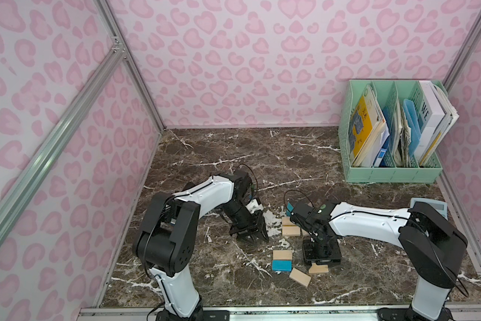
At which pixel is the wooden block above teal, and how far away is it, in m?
(278, 255), 0.868 m
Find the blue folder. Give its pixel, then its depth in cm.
(413, 120), 90.4 cm
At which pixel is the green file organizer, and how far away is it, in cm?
(394, 130), 94.0 cm
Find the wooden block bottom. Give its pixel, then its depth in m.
(302, 278), 0.823 m
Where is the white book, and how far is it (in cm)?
(437, 115), 90.1 cm
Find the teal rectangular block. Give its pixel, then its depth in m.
(277, 265), 0.855 m
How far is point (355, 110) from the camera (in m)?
1.10
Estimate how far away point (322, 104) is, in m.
1.19
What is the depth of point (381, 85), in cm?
101.2
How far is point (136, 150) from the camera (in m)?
1.10
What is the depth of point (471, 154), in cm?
100.7
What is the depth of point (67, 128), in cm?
69.6
